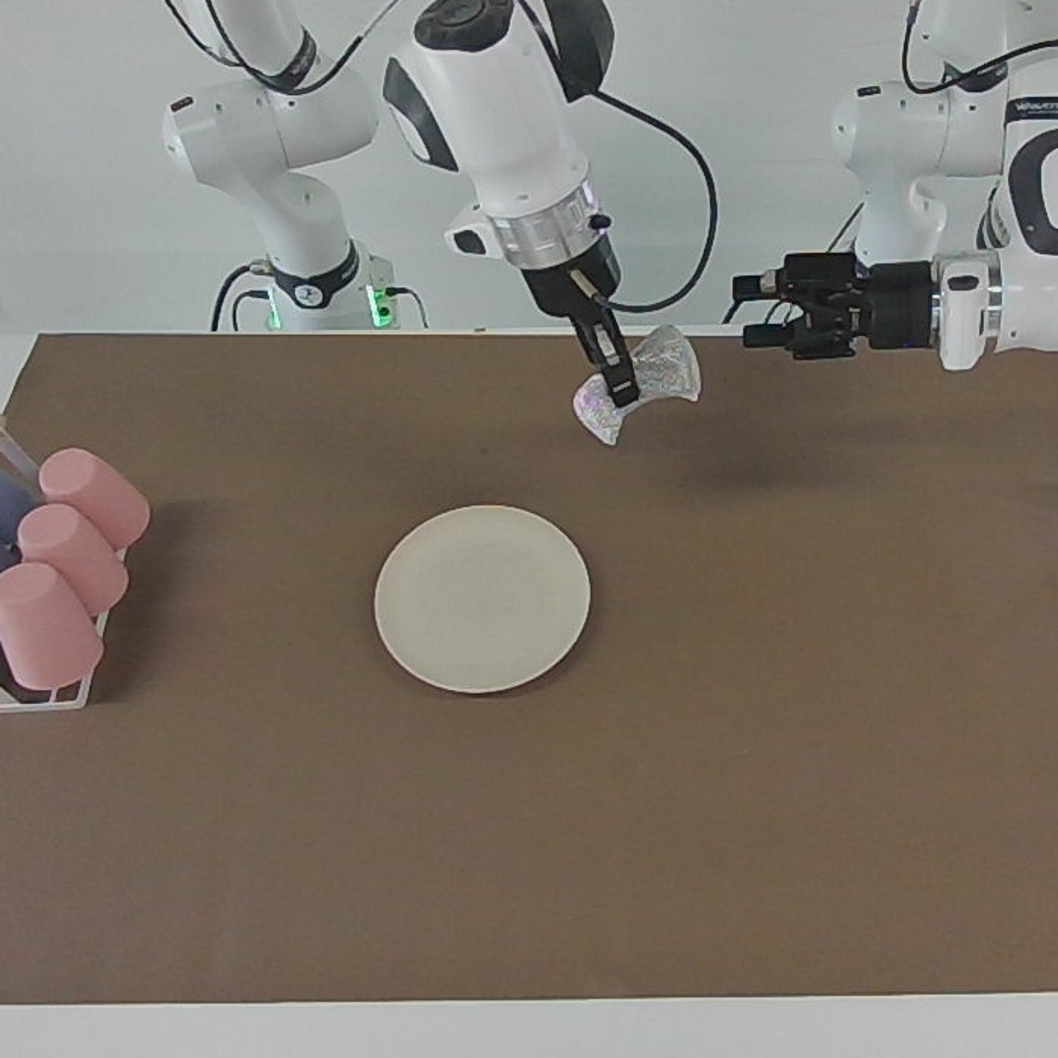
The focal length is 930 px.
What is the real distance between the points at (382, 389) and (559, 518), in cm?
30.5
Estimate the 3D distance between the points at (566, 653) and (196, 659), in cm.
38.3
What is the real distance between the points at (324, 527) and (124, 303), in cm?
121.3
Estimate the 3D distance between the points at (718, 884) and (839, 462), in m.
0.525
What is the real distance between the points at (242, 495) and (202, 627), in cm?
17.3
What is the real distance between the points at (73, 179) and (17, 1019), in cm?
149.6
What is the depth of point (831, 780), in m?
0.900
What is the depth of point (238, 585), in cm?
101.4
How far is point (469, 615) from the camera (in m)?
0.987
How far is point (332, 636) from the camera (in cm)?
97.8
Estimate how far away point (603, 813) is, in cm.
87.7
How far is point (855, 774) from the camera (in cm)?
90.3
